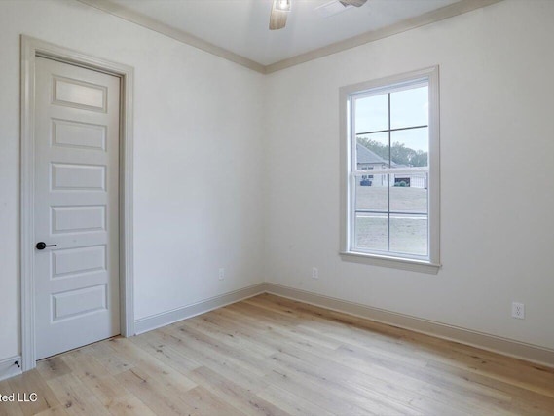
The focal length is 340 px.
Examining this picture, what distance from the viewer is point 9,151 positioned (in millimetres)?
2330

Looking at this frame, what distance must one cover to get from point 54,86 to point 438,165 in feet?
10.7

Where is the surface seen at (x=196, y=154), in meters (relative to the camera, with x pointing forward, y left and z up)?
(3.58, 0.86, 0.57)

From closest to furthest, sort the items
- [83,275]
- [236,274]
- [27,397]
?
[27,397] < [83,275] < [236,274]

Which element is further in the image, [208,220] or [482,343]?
[208,220]

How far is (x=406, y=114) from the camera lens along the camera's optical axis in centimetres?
340

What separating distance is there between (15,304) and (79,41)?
2.06 metres

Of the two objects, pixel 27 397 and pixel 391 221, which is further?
pixel 391 221

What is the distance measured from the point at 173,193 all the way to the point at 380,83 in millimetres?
2324

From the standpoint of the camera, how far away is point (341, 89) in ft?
12.2

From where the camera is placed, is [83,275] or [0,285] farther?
[83,275]

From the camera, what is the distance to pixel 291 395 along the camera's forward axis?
2.20 metres

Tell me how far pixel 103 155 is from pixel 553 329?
382 centimetres

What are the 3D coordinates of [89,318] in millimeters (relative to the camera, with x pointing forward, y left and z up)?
(2850, 1599, -936)

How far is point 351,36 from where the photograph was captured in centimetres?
355

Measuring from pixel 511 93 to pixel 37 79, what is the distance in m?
3.66

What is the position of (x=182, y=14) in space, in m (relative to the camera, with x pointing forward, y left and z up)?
(3.06, 0.85, 1.75)

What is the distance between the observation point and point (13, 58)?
2331 mm

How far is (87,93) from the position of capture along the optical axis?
2800mm

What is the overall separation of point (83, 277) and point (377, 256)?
2.73 m

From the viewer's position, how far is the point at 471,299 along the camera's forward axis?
2964 millimetres

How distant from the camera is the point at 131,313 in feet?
10.0

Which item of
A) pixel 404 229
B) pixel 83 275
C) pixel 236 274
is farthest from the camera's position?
pixel 236 274
